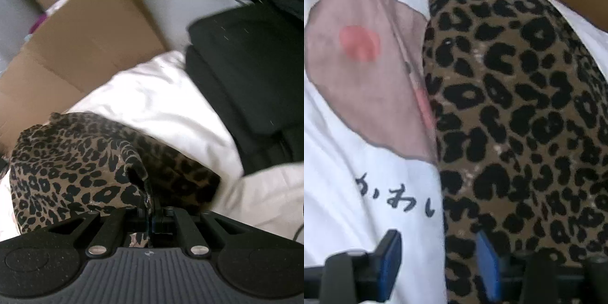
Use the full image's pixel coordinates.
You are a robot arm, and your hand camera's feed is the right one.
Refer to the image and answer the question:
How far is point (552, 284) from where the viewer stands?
0.082 metres

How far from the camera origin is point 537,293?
78mm

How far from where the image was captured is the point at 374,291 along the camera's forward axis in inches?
3.72

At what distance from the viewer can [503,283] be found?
9.8 centimetres

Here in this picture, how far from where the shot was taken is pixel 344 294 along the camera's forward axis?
0.075m

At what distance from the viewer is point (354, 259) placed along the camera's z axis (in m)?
0.100

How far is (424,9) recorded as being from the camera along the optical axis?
1.105ft

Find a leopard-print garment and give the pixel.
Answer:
(533, 118)

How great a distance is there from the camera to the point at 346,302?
0.232ft
